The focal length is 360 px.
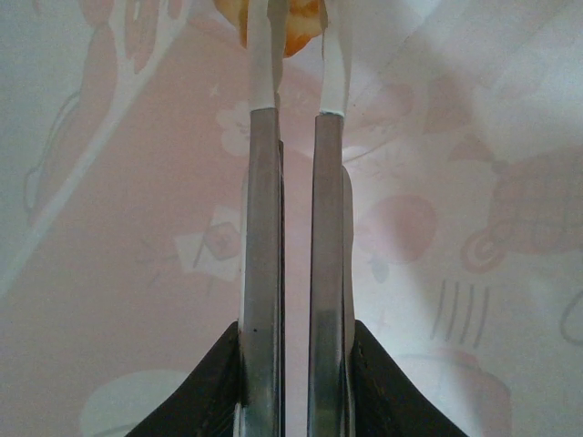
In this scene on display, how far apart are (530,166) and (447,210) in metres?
0.057

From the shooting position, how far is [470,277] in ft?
0.747

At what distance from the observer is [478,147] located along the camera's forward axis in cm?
25.0

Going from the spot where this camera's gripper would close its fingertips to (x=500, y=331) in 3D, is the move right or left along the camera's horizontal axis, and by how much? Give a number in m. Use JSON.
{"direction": "right", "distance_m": 0.122}

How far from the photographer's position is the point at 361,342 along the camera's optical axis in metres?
0.077

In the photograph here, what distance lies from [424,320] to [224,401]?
0.658ft

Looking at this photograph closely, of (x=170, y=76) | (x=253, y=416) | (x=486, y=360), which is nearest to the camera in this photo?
(x=253, y=416)

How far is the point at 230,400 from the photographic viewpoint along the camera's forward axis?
0.071 metres

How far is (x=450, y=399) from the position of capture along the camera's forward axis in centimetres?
21.4

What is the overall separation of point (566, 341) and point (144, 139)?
1.143 ft

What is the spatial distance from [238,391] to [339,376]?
0.022m

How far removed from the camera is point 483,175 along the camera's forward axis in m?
0.242

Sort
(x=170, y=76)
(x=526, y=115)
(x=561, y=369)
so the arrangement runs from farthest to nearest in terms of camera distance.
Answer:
(x=170, y=76), (x=526, y=115), (x=561, y=369)

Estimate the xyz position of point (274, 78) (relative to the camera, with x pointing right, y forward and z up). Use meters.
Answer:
(-0.004, 0.092, 0.036)

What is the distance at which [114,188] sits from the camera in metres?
0.328

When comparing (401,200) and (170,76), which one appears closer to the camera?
(401,200)

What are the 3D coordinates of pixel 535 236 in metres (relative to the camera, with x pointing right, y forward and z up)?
(0.148, 0.214, -0.012)

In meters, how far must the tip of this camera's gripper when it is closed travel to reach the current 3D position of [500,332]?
0.171

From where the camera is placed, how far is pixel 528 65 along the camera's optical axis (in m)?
0.246

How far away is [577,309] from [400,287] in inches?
3.89

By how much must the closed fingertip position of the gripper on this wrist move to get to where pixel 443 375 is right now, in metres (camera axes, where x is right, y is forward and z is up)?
(0.093, 0.124, -0.066)

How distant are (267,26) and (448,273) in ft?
0.658

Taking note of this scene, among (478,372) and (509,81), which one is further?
(509,81)

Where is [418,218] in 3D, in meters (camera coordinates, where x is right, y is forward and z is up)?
(0.093, 0.260, -0.001)

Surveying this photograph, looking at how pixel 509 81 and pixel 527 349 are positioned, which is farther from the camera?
pixel 509 81

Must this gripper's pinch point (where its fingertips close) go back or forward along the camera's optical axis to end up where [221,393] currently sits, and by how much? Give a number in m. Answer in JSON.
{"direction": "back", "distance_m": 0.031}

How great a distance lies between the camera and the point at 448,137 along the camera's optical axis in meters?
0.265
